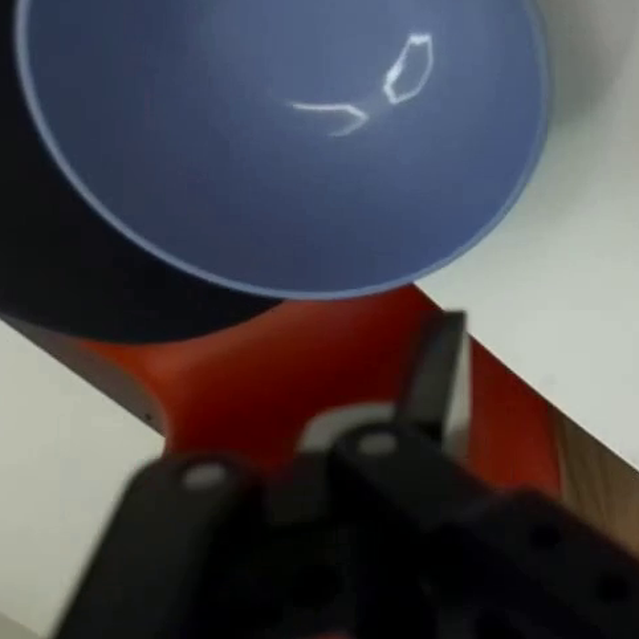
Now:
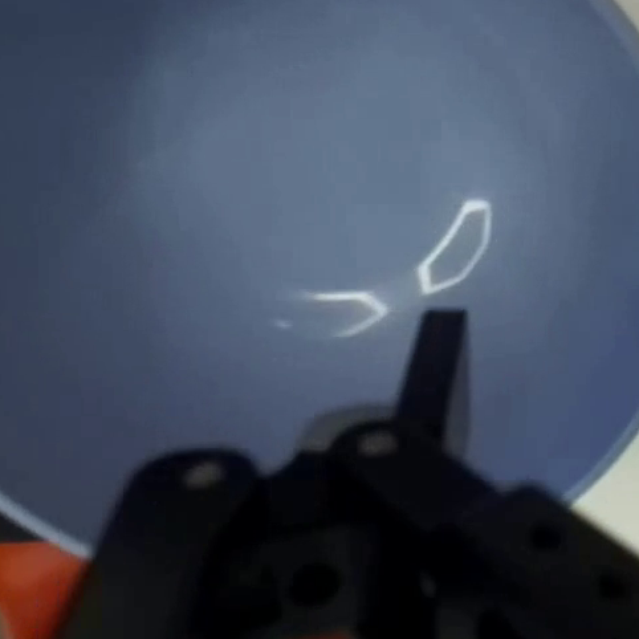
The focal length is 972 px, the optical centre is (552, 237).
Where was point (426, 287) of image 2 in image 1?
[392, 99]
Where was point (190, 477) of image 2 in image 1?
on the gripper
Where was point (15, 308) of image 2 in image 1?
[126, 127]
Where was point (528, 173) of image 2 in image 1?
[452, 11]
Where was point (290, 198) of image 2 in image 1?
[297, 42]
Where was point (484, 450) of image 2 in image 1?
[437, 202]
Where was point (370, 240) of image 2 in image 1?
[356, 68]
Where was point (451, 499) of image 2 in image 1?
on the gripper
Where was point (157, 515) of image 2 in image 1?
on the gripper
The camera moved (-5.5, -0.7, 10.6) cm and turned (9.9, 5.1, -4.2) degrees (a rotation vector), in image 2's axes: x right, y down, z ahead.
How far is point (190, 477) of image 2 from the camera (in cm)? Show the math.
Same point in image 1: it moves with the camera, so can't triangulate
Depth by eye ~ 10.5 cm
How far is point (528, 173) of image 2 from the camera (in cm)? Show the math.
Same point in image 1: (452, 11)
Lens distortion: small
With the camera's turn undone = (452, 11) rotated by (-9.9, -5.1, 4.2) degrees = (378, 171)
Shift in x = 378 - 528 = -150 px
Pixels from centre = 378 - 552 = -174 px
Depth = (focal length * move right - pixels from centre * move ahead) / shift = (972 * (-5.5) - (-174) * 10.6) / (-150) = (-5346 - (-1844.4)) / (-150) = -3501.6 / (-150) = 23.3 cm
